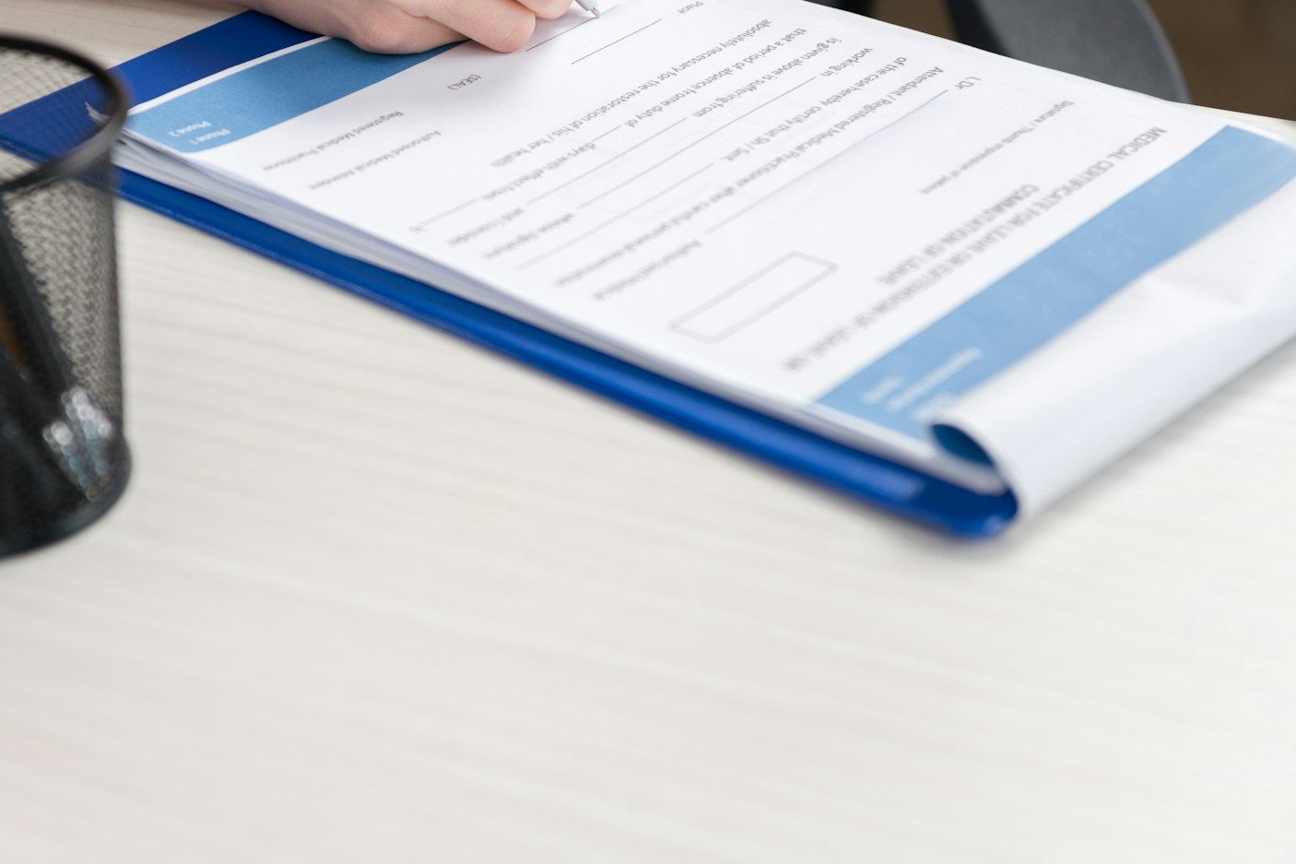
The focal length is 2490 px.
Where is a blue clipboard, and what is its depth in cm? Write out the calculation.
Pixel: (492, 323)
Endpoints: (13, 109), (986, 537)
Size in the image = sqrt((986 - 13)^2 + (537 - 109)^2) = 1063 px
Physical size: about 25.8 cm
Distance = focal length * physical size / size in the image = 2490 * 25.8 / 1063 = 60.4 cm
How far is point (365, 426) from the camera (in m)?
0.58
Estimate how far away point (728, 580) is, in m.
0.54
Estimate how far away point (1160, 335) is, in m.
0.59
